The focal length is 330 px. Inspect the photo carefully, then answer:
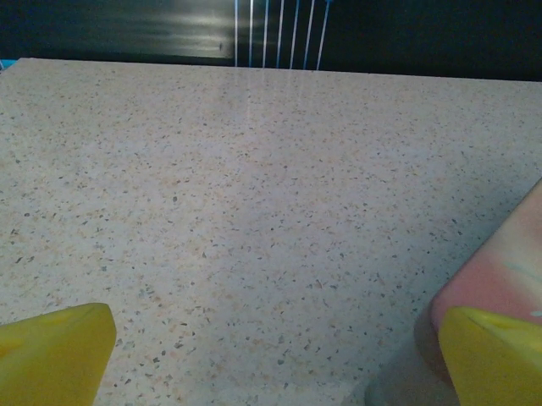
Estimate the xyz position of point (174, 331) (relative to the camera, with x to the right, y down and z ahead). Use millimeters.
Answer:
(-51, 69, 175)

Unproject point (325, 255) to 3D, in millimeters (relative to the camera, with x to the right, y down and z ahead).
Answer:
(36, 35, 218)

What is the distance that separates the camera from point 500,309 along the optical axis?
0.100 meters

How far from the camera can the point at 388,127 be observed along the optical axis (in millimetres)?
343

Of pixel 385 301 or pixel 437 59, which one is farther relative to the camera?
pixel 437 59

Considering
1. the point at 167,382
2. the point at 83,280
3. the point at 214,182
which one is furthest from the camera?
the point at 214,182

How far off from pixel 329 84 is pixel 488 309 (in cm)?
35.7

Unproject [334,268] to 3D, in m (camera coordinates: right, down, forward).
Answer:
(0.040, 0.042, 0.211)

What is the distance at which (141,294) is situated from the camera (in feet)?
0.621

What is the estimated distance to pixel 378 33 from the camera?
16.87 inches

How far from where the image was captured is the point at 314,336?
0.585ft

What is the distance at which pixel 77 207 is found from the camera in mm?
234

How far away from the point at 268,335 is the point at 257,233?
72mm

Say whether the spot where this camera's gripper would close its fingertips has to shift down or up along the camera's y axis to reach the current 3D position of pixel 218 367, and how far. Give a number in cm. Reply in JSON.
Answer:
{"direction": "down", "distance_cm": 4.8}

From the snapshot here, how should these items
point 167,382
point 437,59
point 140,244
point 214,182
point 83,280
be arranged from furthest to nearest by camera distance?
point 437,59, point 214,182, point 140,244, point 83,280, point 167,382

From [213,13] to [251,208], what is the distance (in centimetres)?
28.9

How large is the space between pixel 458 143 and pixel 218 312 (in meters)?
0.290

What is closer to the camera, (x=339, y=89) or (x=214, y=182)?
(x=214, y=182)

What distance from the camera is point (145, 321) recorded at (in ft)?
0.584

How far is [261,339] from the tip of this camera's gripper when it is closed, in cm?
9.1

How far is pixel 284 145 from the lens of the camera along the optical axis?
30.5 cm

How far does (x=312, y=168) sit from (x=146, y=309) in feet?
0.559

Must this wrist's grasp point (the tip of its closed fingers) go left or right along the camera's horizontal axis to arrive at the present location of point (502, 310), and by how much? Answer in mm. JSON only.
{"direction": "right", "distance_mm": 69}

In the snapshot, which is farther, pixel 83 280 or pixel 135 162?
pixel 135 162

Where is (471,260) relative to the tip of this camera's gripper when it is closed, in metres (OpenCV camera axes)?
(0.070, -0.013, 0.023)

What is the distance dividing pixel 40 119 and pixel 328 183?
27.8 centimetres

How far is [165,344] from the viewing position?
170 mm
